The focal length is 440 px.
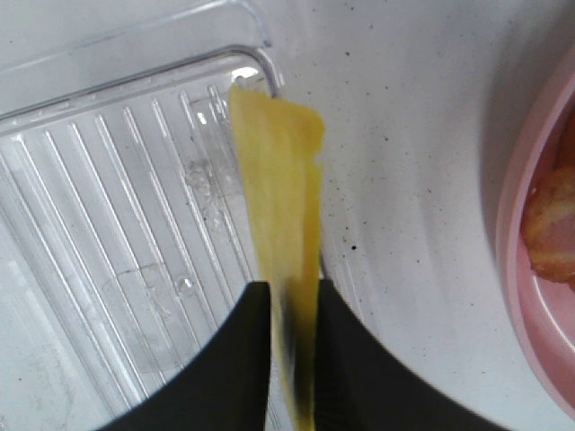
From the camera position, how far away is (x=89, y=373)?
206 mm

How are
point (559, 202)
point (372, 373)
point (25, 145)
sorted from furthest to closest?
point (25, 145) > point (559, 202) > point (372, 373)

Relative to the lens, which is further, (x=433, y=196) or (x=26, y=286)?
(x=26, y=286)

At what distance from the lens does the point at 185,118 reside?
16.4cm

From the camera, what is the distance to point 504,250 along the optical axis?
0.498 ft

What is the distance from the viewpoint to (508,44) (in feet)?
0.49

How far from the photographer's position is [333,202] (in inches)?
6.80

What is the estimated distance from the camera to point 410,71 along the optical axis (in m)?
0.15

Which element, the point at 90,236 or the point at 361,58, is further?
the point at 90,236

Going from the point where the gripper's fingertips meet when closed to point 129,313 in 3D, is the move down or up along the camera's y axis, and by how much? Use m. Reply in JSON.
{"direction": "down", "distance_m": 0.020}

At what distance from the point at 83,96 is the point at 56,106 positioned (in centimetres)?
1.1

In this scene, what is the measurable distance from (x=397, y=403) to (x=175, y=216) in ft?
0.42

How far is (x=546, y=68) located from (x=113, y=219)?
0.17 metres

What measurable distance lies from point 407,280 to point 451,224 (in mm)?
30

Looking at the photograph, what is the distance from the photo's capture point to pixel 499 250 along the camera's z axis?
0.16 m

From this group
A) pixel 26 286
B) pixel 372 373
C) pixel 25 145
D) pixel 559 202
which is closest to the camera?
pixel 372 373

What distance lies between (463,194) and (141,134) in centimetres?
12.4

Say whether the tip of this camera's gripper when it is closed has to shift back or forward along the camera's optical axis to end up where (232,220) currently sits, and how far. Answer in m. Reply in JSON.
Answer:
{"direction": "forward", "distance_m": 0.056}

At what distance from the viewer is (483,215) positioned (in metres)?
0.17

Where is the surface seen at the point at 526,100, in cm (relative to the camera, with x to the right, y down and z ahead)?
(8.4, -3.3, 15.7)

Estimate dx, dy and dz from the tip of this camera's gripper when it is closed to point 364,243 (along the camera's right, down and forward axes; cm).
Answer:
(3.2, -1.2, 5.8)

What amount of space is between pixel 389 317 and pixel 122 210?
4.69 inches

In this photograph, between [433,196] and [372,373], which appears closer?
[372,373]

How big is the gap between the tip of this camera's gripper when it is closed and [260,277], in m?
0.06

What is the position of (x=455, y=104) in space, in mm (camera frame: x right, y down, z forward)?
(60, -32, 158)

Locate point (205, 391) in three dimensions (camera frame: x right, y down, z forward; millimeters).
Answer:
(-13, 30, 69)

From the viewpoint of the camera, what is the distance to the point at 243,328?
9.1cm
